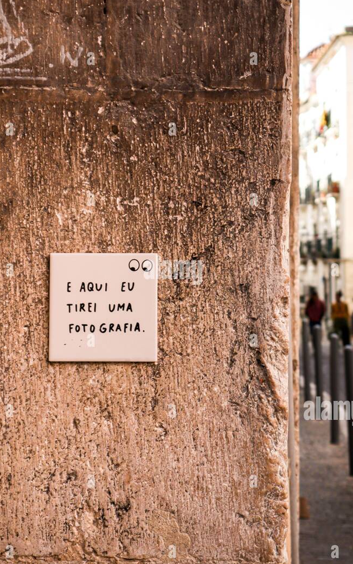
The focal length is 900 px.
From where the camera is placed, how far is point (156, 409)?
2.34m

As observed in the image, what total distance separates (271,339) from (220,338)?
5.4 inches

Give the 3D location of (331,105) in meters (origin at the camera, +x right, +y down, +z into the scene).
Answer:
(8.27, -9.42, 48.00)

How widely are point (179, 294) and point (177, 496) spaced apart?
53 cm

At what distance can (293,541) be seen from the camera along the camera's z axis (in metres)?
3.69

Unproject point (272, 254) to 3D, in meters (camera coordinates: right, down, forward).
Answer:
(0.25, -0.07, 2.36)

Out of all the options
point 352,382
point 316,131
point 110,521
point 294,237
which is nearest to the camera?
point 110,521

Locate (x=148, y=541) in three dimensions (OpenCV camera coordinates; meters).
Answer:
(-0.07, 0.68, 2.33)

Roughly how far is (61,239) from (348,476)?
566 centimetres

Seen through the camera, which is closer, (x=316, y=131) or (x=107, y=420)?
(x=107, y=420)

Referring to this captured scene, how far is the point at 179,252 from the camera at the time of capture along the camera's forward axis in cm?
235

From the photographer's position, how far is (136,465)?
234 centimetres

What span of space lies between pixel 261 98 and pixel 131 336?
0.71 meters

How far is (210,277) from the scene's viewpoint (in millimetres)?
2352

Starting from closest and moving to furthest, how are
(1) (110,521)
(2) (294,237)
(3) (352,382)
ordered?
1. (1) (110,521)
2. (2) (294,237)
3. (3) (352,382)

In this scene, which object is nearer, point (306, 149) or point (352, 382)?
point (352, 382)

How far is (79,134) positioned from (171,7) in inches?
16.1

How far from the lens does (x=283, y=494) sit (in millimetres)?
2354

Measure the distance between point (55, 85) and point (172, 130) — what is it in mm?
330

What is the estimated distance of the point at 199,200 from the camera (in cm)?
235

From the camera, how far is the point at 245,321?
7.71 feet

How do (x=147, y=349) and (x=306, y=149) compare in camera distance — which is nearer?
(x=147, y=349)

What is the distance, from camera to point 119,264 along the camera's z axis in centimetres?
234
